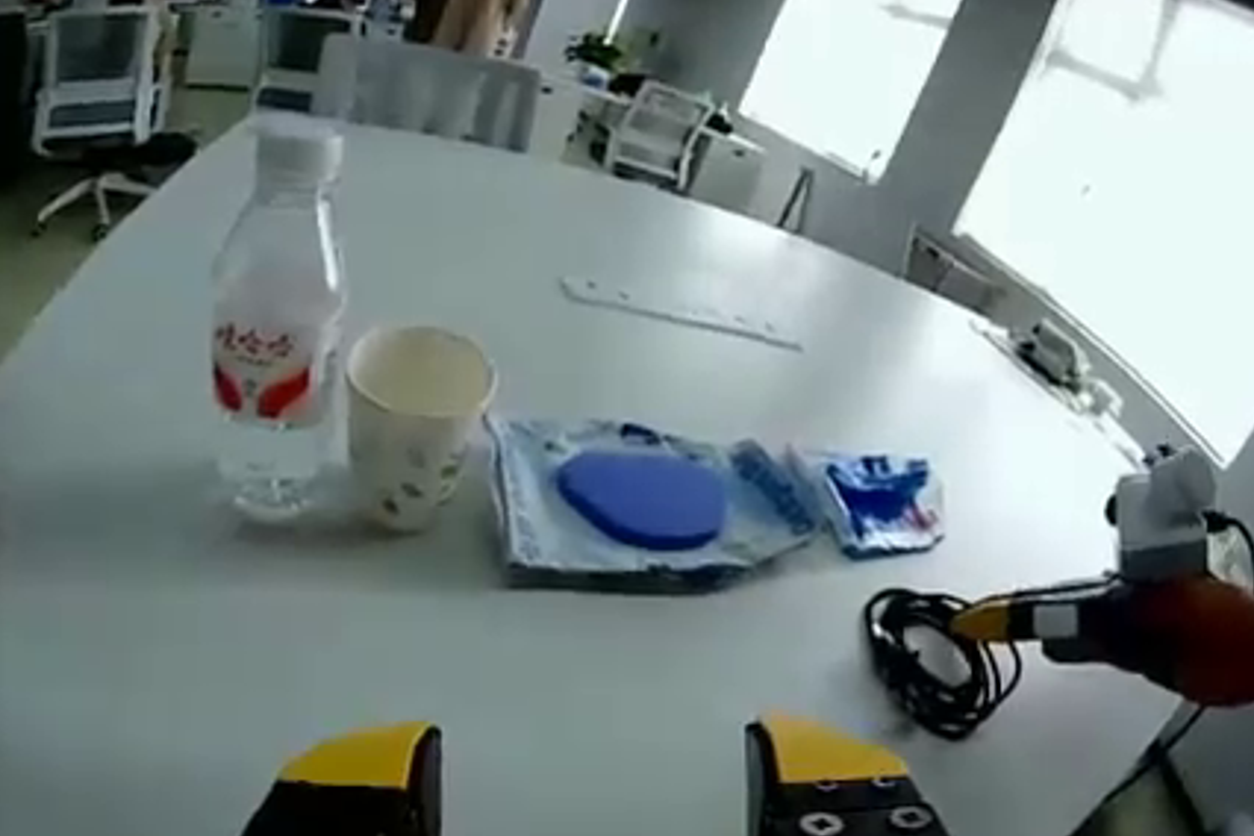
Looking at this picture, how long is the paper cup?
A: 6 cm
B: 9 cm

B

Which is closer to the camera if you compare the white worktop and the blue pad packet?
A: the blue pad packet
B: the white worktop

B

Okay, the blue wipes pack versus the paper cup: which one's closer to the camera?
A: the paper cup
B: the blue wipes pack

A

